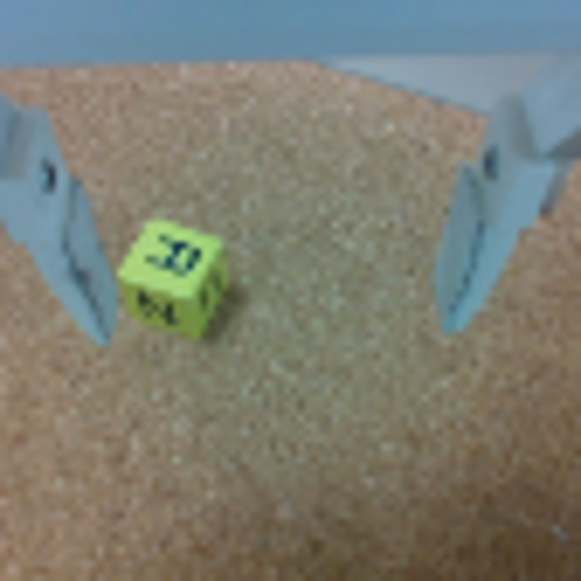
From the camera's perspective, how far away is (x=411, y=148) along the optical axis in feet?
1.289

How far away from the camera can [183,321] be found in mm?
316

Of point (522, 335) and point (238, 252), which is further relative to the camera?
point (238, 252)

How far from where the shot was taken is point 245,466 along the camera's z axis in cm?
29.6

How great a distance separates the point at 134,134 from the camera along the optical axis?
1.290 ft

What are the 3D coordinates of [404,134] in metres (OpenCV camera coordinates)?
(0.058, -0.086, 0.398)

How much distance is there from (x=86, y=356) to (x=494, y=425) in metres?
0.178

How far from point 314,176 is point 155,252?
10.9 centimetres

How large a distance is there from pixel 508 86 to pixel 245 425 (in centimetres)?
25.1

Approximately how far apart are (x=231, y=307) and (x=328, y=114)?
0.136 meters

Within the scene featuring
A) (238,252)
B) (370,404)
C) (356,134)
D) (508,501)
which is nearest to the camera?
(508,501)

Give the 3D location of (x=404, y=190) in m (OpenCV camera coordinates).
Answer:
(0.055, -0.053, 0.377)

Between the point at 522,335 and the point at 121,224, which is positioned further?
the point at 121,224

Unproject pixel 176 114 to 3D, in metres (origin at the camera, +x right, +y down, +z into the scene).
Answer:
(-0.067, -0.098, 0.402)

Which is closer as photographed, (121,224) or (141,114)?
(121,224)

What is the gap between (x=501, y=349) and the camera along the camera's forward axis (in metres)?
0.328

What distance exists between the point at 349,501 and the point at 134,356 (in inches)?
4.41

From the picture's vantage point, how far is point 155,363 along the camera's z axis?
1.049 ft

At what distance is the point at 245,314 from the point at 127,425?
7.2cm

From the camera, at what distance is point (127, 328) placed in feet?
1.078

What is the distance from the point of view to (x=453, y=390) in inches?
12.45

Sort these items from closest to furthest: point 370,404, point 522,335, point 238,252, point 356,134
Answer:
point 370,404 < point 522,335 < point 238,252 < point 356,134

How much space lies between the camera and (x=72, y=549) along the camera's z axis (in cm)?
27.6
